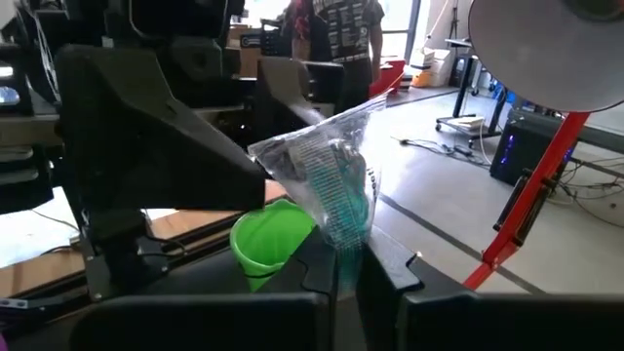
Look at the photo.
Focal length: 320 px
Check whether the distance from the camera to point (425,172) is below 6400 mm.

Yes.

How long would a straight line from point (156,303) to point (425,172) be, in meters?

3.020 m

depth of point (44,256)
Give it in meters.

Roughly 0.632 m.

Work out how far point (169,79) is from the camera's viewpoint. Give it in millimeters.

Around 144 mm.

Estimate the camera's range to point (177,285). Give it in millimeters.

Approximately 571 mm.

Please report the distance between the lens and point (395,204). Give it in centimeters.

The depth is 241.2 cm.

